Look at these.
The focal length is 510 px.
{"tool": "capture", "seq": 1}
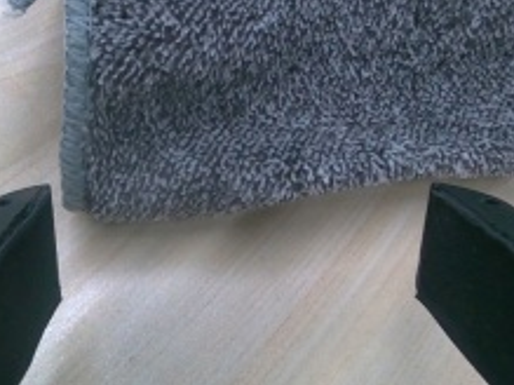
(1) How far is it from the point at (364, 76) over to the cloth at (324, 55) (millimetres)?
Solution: 14mm
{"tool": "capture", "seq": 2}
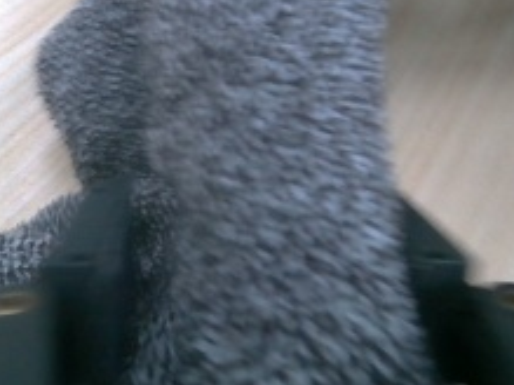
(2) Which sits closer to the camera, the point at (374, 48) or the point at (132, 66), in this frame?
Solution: the point at (374, 48)
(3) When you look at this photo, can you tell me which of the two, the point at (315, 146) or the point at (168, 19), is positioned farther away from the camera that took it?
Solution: the point at (168, 19)
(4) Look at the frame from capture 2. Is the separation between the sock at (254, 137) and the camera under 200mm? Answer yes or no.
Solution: yes
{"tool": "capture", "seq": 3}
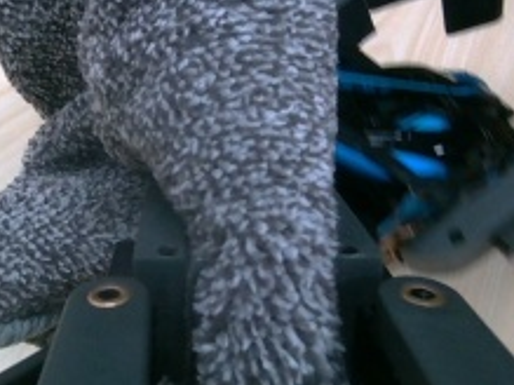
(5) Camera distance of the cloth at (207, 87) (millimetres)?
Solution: 68mm
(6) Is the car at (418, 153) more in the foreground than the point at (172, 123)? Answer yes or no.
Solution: no
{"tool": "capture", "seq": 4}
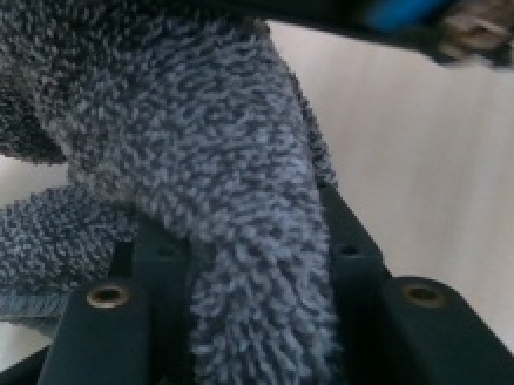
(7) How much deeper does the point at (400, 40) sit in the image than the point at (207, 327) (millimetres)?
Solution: 21mm
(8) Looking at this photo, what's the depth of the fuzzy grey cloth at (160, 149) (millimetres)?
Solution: 76mm
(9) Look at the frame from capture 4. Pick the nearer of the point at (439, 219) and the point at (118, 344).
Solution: the point at (118, 344)
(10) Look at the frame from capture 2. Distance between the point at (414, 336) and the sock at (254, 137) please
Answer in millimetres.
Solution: 39mm
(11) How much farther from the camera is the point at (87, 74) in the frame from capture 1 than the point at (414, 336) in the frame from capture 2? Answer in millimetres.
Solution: 37mm
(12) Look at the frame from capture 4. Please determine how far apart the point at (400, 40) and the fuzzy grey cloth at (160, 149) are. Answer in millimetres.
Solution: 44mm
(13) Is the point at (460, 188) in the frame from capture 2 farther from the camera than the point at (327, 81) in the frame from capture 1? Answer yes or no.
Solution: yes
